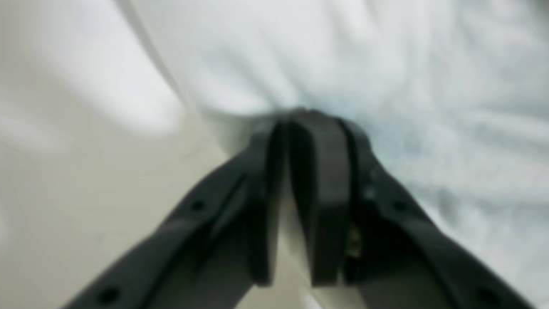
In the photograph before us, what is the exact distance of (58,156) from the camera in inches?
4.17

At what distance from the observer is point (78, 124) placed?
10.6cm

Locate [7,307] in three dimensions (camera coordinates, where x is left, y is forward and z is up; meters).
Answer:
(0.074, 0.112, -0.043)

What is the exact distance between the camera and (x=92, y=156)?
0.349ft

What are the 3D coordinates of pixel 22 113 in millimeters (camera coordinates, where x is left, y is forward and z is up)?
(64, 105, 10)

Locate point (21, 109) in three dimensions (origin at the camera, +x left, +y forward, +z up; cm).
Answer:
(6.5, 10.5, 1.1)

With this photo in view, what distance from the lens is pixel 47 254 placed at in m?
0.109

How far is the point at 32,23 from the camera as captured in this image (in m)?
0.103

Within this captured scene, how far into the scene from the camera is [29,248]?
0.109 meters

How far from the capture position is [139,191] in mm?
107

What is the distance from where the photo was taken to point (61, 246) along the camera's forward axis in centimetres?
10.8

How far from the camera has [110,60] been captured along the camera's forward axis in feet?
0.348
